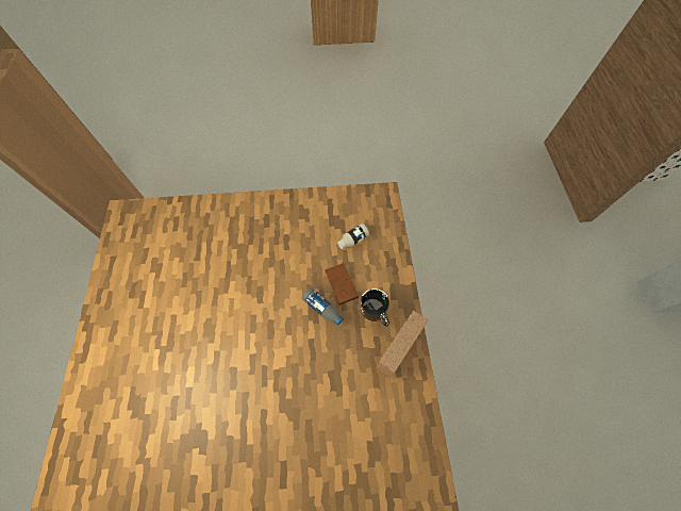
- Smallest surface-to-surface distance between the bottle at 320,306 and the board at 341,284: 0.8 in
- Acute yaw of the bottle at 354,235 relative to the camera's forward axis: 54°
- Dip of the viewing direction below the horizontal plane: 64°
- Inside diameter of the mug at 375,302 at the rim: 3.3 in
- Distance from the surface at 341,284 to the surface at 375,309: 5.4 in
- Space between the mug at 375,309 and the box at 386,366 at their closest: 1.4 in
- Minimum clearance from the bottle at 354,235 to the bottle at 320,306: 7.0 in
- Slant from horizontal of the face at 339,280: 0°
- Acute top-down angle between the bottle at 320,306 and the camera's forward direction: 49°
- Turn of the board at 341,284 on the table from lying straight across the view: 68°
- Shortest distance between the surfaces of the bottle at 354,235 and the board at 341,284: 2.0 in
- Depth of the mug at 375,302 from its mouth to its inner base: 3.0 in
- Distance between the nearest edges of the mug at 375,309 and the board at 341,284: 0.9 in
